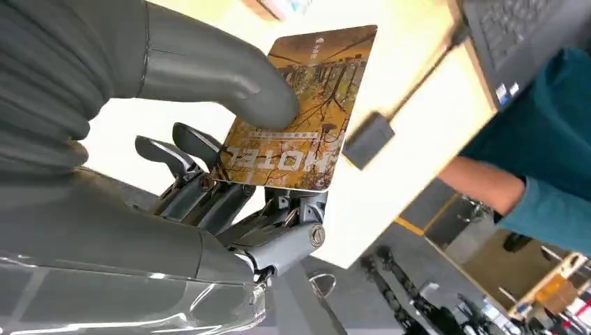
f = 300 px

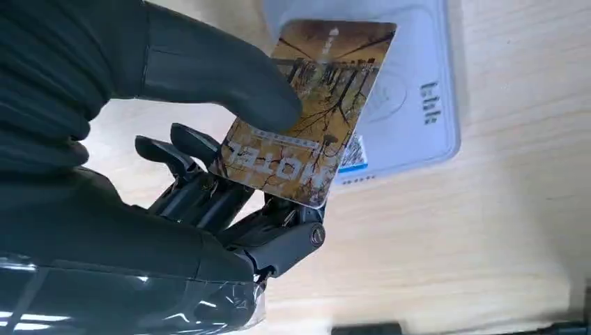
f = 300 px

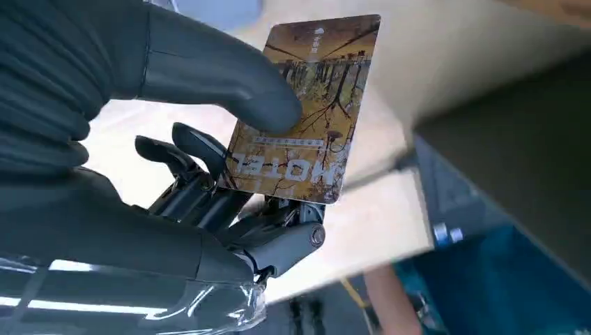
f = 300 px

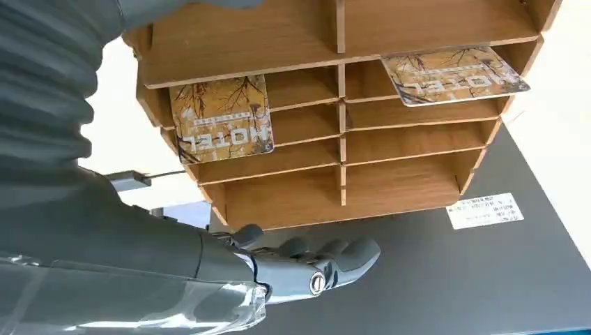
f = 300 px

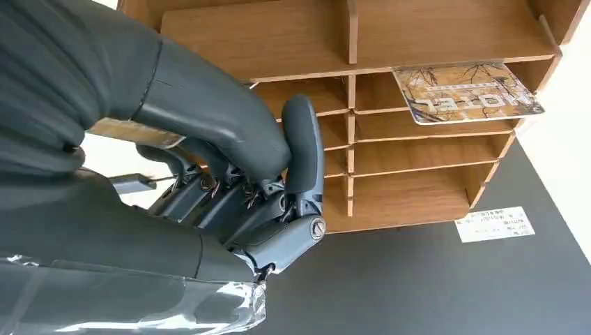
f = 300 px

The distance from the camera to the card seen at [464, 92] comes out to 0.14 m.
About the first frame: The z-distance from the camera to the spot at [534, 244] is 2.19 m.
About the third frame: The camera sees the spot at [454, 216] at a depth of 0.40 m.
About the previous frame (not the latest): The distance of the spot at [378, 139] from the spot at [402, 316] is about 0.16 m.
